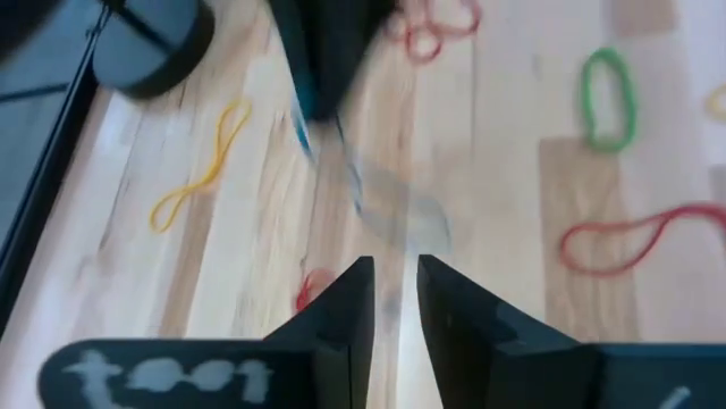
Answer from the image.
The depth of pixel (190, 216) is 33 cm.
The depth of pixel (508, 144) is 26 cm.
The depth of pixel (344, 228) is 28 cm.
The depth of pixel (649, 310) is 20 cm.
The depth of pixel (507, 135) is 26 cm.
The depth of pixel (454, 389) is 8 cm.
